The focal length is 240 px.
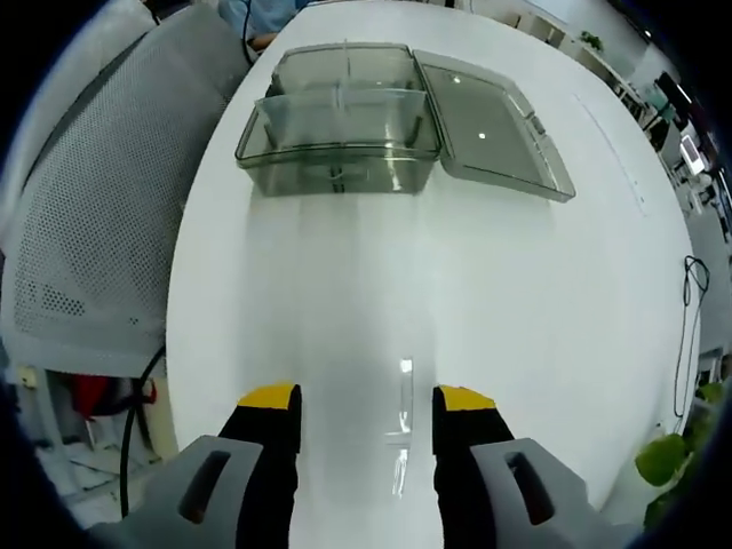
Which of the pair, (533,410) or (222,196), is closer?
(533,410)

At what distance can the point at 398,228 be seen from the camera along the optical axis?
148 mm

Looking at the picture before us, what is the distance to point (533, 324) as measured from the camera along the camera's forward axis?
0.439 feet

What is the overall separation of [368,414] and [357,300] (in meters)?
0.067

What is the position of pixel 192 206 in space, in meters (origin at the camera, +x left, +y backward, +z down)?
(0.142, -0.153, -0.060)

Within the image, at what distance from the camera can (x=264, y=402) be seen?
8.3cm

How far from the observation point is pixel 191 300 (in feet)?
0.449

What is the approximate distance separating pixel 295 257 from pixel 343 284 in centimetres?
3.4

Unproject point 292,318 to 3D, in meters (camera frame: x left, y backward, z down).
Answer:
(0.044, -0.135, 0.023)

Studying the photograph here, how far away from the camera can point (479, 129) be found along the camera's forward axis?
141 mm

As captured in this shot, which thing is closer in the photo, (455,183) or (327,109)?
(327,109)

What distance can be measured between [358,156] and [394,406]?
13.6 centimetres

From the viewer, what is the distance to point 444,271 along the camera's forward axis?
14.2 centimetres

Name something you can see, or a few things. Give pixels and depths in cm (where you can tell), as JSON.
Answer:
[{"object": "grey mesh chair", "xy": [92, 195]}, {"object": "box", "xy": [337, 160], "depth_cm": 11.3}]

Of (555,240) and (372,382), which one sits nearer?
(372,382)

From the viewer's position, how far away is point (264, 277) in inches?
5.55

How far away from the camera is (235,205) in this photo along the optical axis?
6.01 inches

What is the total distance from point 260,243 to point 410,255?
0.096 m
